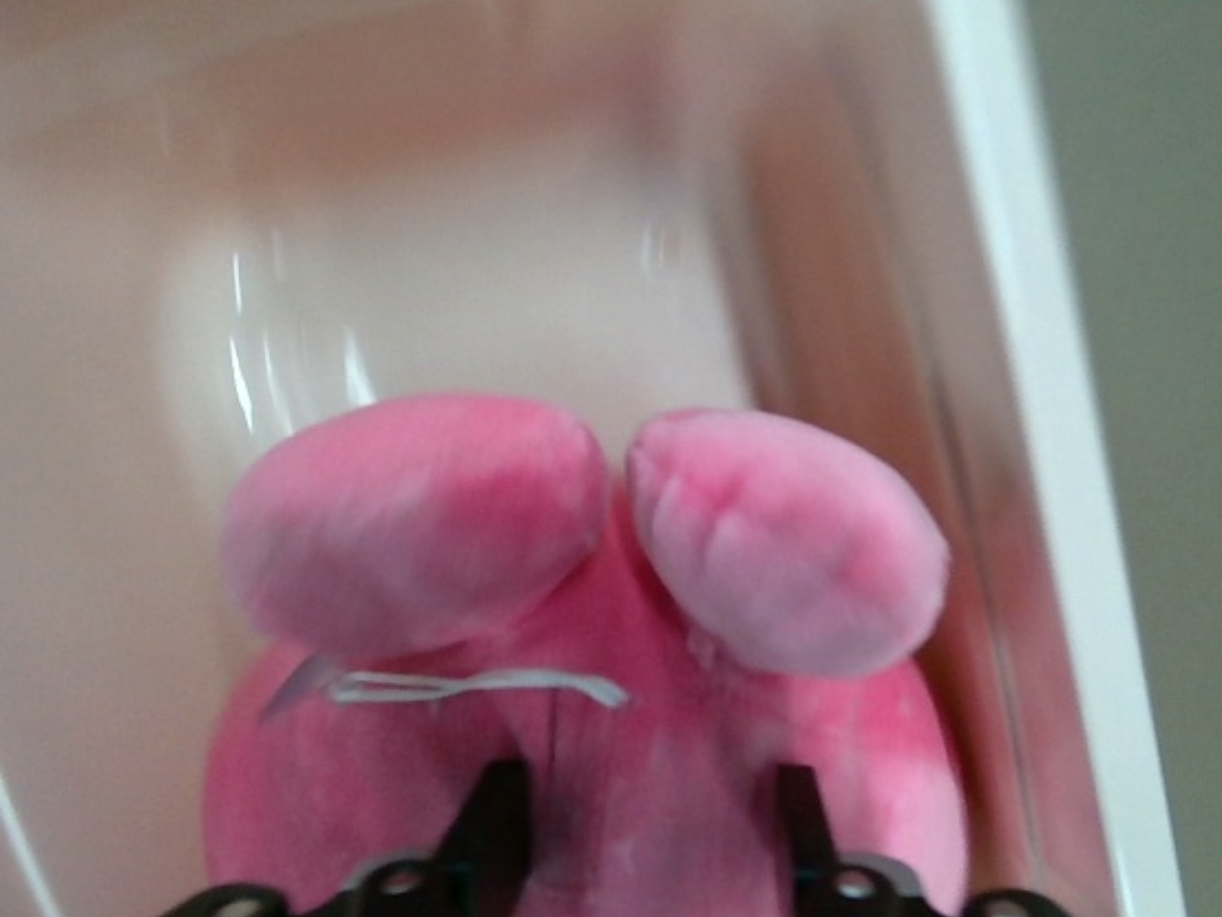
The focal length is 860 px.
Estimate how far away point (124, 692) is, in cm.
22.5
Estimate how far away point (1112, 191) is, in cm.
25.7
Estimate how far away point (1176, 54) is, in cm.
25.0
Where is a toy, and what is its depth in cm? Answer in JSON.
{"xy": [734, 597], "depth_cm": 14.5}
